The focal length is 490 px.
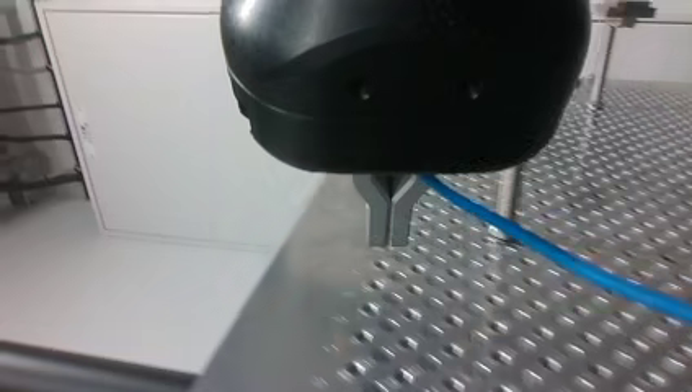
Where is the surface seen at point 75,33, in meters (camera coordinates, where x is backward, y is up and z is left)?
(-1.318, 0.472, 0.731)

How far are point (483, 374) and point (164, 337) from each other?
3.812ft

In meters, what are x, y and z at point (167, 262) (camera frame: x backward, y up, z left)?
(-1.498, -0.153, 0.556)

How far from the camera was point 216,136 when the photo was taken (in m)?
1.371

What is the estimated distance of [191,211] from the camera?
1507 mm

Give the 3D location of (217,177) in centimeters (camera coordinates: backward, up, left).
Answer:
(-143.0, 9.9, 38.6)

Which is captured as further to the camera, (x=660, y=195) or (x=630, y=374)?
(x=660, y=195)

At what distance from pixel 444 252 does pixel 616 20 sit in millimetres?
351

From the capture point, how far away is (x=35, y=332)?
1.240m

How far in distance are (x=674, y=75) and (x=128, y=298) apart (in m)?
1.435

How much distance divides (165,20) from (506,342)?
1.276m

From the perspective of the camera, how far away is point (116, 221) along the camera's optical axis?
1.586 m

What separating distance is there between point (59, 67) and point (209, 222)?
0.588 meters

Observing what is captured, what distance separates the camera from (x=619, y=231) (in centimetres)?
31.4

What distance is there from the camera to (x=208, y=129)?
1.365 metres

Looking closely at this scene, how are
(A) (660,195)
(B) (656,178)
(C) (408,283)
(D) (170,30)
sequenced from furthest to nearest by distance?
(D) (170,30)
(B) (656,178)
(A) (660,195)
(C) (408,283)

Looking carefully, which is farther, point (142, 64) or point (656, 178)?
point (142, 64)

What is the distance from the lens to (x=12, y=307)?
1.323 metres

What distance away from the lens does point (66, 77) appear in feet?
4.548

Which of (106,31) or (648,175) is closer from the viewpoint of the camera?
(648,175)

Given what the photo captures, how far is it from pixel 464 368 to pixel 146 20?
131.5 cm

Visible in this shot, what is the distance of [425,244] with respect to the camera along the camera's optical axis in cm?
29.9

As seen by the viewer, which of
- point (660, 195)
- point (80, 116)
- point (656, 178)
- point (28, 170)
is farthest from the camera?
point (28, 170)
